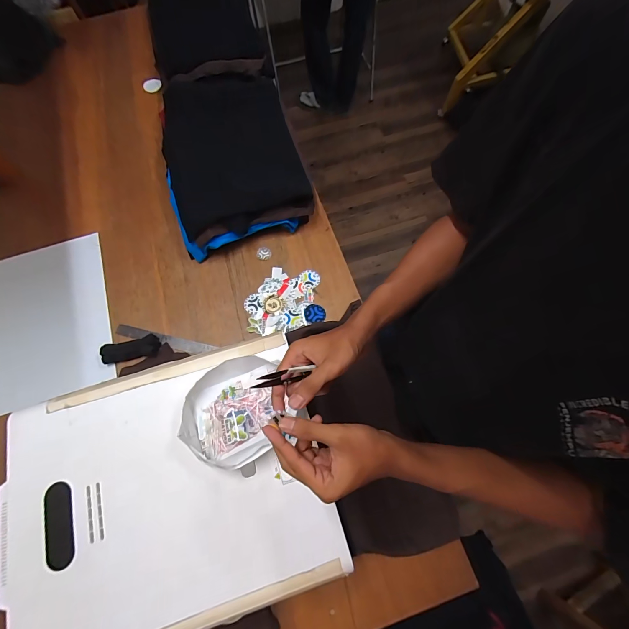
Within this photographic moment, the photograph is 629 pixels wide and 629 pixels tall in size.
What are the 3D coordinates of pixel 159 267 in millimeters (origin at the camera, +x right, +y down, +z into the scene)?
(-402, -121, 807)

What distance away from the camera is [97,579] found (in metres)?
0.469

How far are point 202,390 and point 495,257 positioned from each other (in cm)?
50.2

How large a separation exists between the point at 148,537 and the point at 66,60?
1.420 m

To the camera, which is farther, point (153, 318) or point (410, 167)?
point (410, 167)

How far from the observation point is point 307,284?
798 millimetres

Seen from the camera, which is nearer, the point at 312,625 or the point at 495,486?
the point at 495,486

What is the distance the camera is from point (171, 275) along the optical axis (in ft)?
2.631

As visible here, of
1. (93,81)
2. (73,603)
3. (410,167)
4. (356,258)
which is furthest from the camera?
(410,167)

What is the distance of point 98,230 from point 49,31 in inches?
35.69

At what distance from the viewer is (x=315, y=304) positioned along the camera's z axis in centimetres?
77.9

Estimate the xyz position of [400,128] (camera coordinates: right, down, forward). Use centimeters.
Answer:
(57.6, -124.0, 207.3)

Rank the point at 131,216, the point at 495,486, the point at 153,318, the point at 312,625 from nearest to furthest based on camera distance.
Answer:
1. the point at 495,486
2. the point at 312,625
3. the point at 153,318
4. the point at 131,216

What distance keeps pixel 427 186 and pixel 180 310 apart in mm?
1658

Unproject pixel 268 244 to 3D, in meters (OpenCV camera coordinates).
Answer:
(-0.124, -0.189, 0.838)

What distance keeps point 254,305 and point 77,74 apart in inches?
38.84

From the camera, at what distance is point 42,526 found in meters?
0.491

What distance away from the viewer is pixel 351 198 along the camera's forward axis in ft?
5.957

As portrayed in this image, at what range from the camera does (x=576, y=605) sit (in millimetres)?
1070

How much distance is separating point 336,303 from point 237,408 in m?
0.365

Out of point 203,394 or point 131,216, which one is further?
point 131,216

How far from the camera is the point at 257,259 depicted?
0.818 metres

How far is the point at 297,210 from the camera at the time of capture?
0.788 metres
